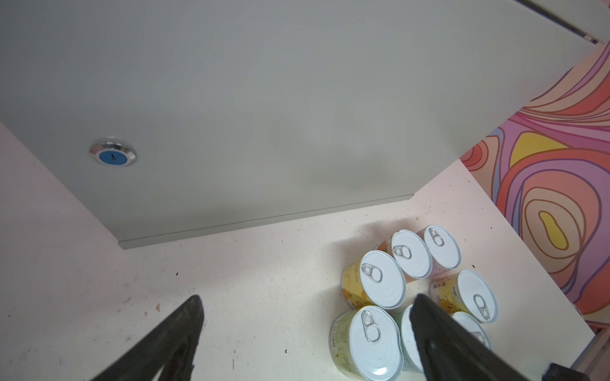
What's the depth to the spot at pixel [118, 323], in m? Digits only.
0.241
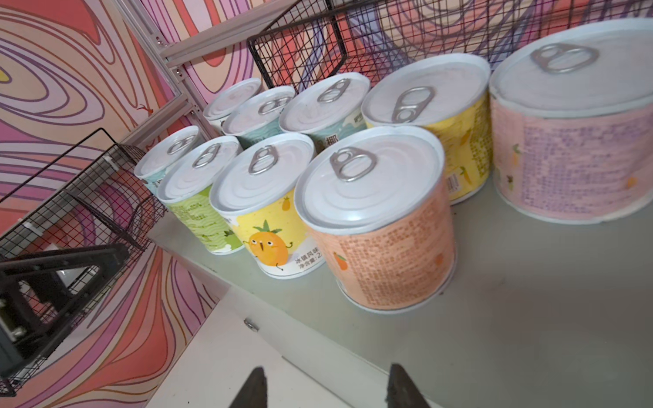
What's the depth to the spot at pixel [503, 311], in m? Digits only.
0.136
